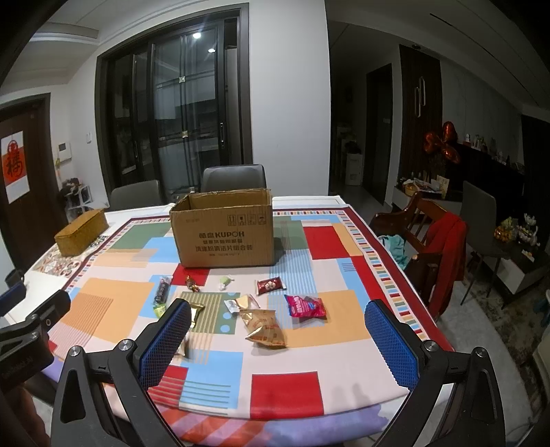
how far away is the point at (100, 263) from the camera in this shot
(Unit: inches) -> 20.1 inches
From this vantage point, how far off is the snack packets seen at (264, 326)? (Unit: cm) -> 31.2 centimetres
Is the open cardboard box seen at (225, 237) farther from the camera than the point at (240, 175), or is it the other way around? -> the point at (240, 175)
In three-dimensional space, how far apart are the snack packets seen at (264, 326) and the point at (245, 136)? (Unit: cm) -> 148.1 centimetres
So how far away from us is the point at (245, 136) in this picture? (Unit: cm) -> 146.9 centimetres
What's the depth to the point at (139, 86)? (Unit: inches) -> 50.1 inches
